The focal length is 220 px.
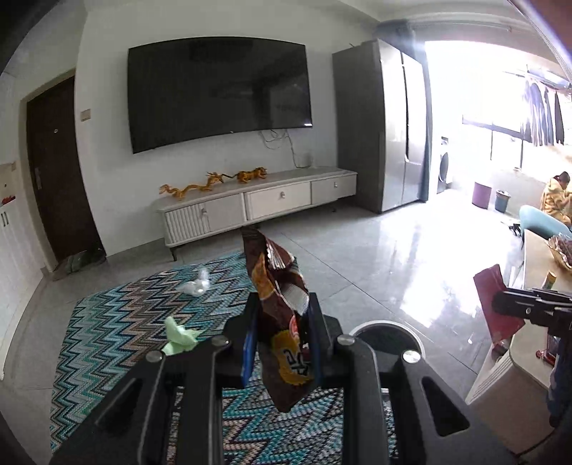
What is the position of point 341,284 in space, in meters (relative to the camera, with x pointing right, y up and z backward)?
(0.318, -0.238, -1.157)

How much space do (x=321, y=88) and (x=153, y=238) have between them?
2111mm

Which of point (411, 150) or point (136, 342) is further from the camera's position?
point (411, 150)

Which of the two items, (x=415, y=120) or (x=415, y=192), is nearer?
(x=415, y=120)

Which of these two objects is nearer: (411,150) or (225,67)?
(225,67)

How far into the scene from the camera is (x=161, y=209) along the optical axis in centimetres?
129.2

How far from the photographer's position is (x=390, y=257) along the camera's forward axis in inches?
53.11

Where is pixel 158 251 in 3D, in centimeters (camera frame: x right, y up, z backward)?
(-100.3, -8.9, -156.7)

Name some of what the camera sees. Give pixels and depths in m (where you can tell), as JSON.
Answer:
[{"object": "low white TV cabinet", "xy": [257, 204], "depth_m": 1.651}, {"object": "crumpled brown snack bag", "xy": [277, 286], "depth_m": 0.104}, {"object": "tall grey fridge", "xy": [386, 125], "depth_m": 1.587}, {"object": "clear plastic wad", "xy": [197, 284]}, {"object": "zigzag rug", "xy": [125, 322], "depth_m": 0.363}, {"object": "green paper scrap", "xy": [177, 336], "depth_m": 0.305}]

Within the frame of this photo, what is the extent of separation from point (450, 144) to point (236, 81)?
3259mm

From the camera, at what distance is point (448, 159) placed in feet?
8.400

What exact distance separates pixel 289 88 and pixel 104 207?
1.829m

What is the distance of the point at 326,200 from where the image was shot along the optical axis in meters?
1.977

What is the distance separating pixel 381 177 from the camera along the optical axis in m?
1.831

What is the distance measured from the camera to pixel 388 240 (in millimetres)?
1552

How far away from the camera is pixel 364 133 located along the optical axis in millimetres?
1809

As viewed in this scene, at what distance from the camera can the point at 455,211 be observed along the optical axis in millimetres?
2054

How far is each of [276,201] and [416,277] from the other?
3.819 feet
